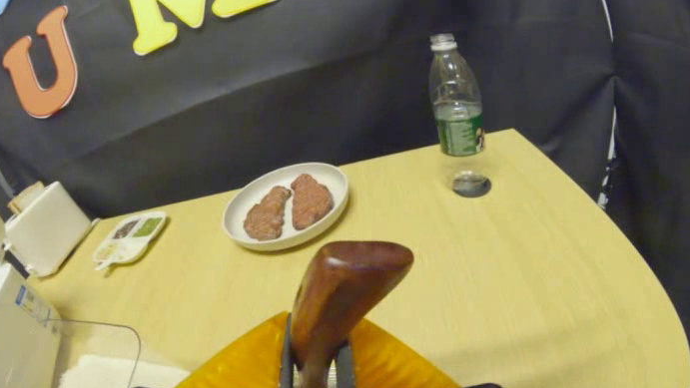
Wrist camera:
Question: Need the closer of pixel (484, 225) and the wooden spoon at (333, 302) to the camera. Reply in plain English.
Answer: Of pixel (484, 225) and the wooden spoon at (333, 302), the camera is closer to the wooden spoon at (333, 302).

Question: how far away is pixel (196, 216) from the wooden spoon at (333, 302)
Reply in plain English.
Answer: The distance separating the wooden spoon at (333, 302) and pixel (196, 216) is roughly 53.3 cm.

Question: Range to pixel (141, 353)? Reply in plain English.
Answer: The range from the camera to pixel (141, 353) is 27.3 cm.

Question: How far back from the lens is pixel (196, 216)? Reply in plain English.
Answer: Measured from the camera, pixel (196, 216) is 54.6 cm away.

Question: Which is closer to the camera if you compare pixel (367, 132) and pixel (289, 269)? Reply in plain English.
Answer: Comparing how far pixel (367, 132) and pixel (289, 269) are from the camera, the nearer is pixel (289, 269).

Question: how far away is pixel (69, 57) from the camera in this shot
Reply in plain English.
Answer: The distance from the camera to pixel (69, 57) is 49.2 cm.

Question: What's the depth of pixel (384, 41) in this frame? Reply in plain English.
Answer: Seen from the camera, pixel (384, 41) lies at a depth of 54.1 cm.

